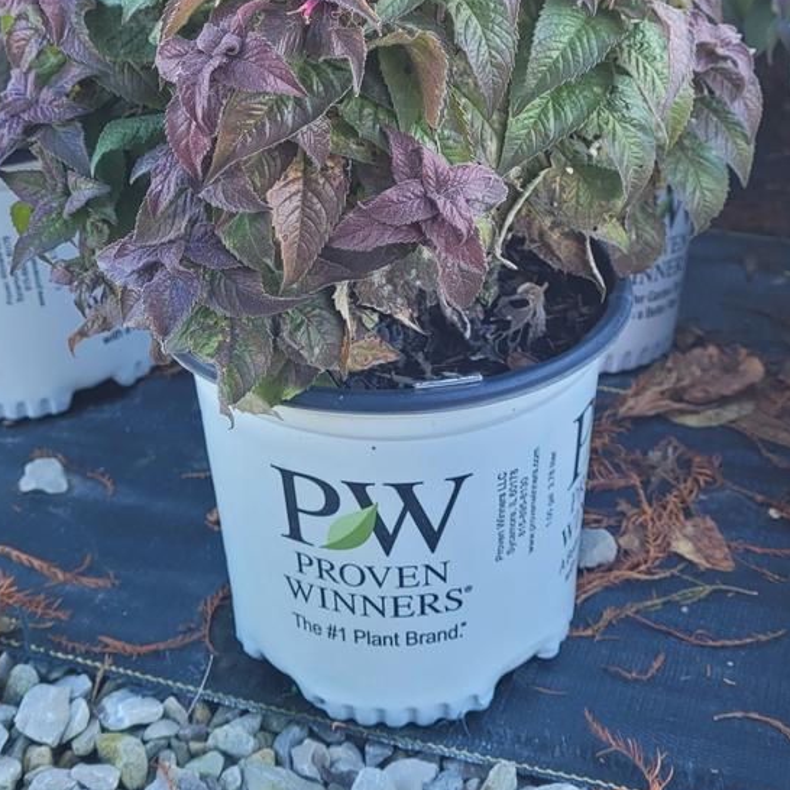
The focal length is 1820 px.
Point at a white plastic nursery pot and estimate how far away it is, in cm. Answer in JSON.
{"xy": [418, 541], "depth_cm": 82.7}
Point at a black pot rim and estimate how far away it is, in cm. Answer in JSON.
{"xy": [457, 385], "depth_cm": 78.9}
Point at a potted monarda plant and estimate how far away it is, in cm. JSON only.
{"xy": [389, 204], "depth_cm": 72.5}
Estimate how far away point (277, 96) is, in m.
0.708
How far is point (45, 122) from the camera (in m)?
0.819
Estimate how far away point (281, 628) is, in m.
0.877
